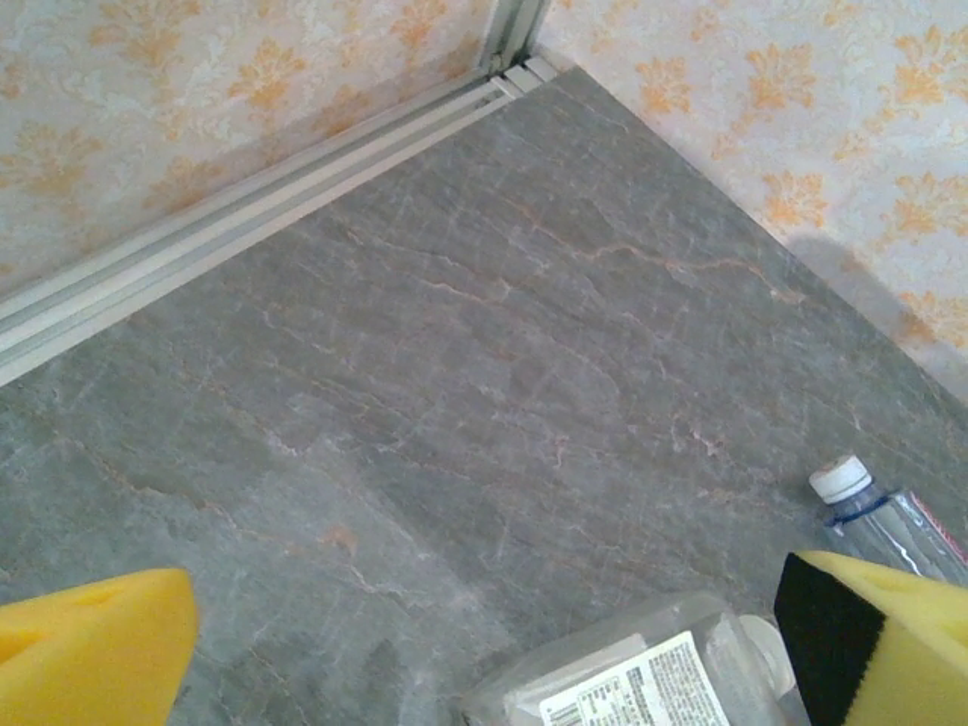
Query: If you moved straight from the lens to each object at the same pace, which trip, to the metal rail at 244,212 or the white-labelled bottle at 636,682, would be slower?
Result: The metal rail.
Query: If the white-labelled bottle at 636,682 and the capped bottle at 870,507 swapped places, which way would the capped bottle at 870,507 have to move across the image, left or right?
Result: Left.
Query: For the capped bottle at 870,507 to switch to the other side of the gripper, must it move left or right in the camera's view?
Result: Left.
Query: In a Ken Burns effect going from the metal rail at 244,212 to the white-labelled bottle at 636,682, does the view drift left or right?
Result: Right.
